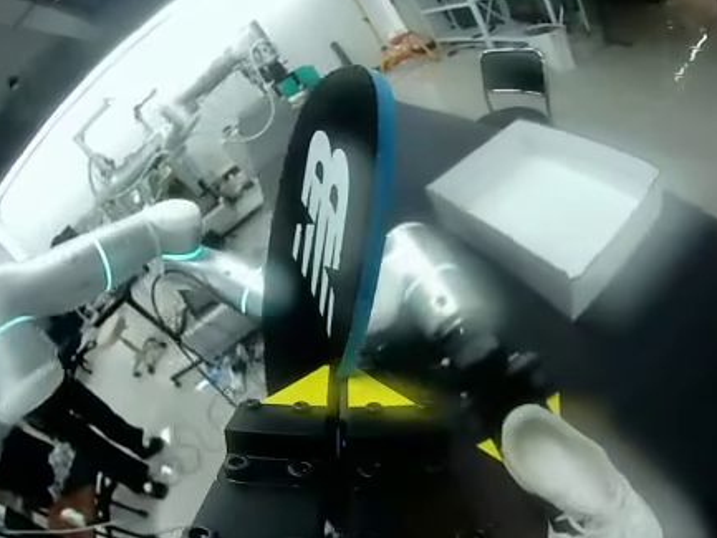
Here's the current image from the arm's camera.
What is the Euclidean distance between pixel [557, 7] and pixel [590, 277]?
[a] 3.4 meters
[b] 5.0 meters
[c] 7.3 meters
a
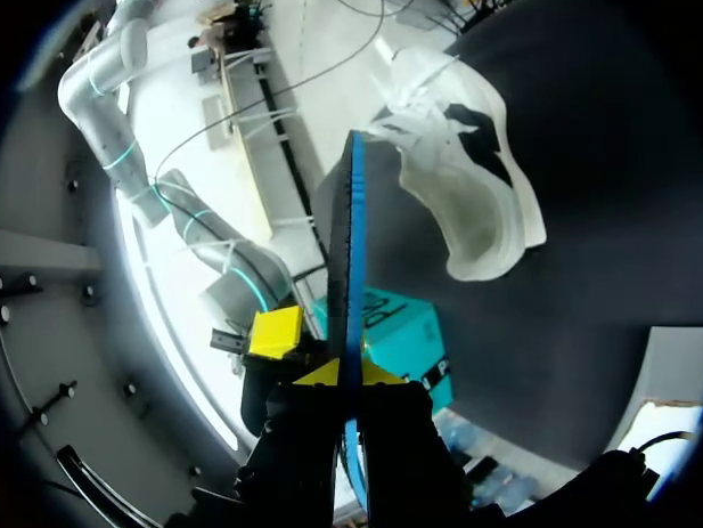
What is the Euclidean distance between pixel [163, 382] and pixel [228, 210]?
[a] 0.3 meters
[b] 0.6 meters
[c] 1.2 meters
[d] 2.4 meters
d
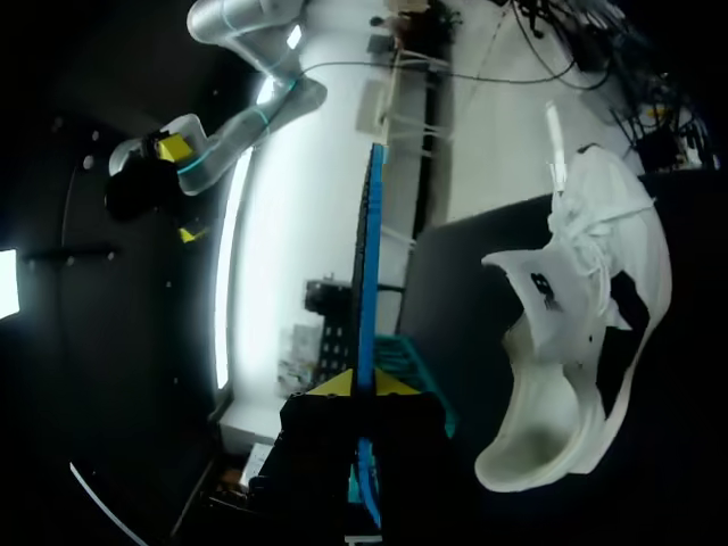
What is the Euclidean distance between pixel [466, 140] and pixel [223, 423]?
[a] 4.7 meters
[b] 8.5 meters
a
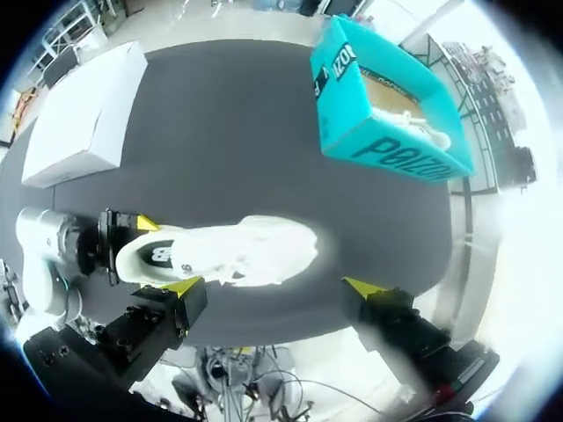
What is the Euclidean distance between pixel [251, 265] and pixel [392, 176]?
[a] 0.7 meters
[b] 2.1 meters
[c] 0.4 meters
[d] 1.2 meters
c
